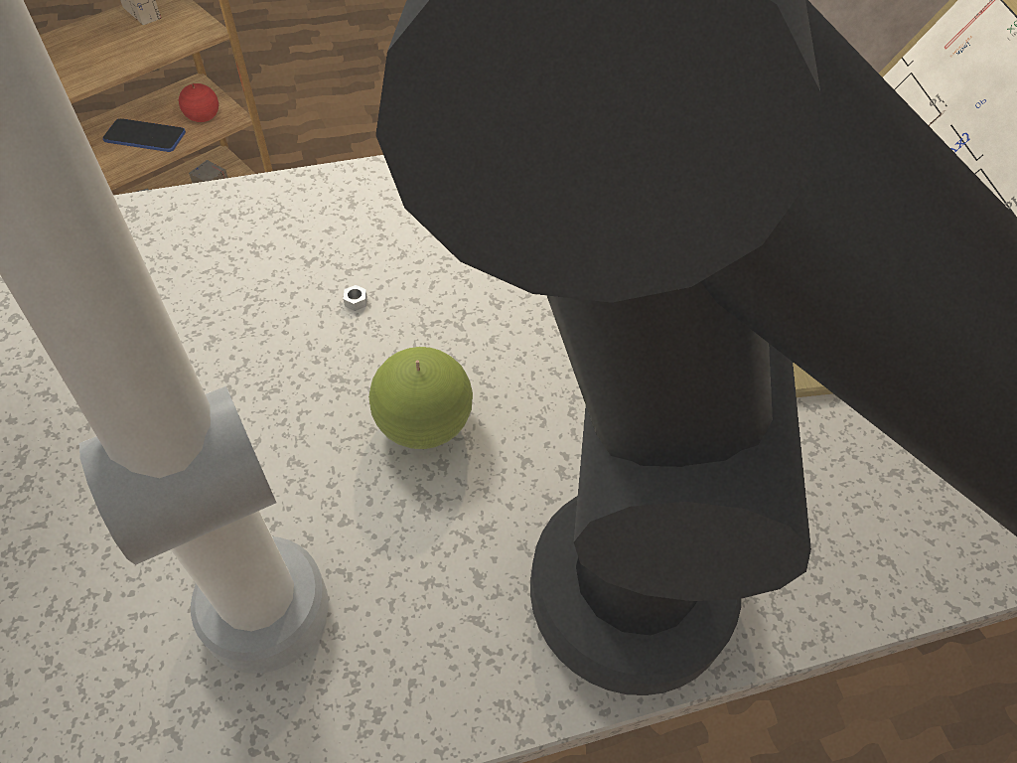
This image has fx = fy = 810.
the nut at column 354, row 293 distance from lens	73 centimetres
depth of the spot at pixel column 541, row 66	18 centimetres
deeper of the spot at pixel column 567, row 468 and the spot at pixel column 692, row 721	The spot at pixel column 692, row 721
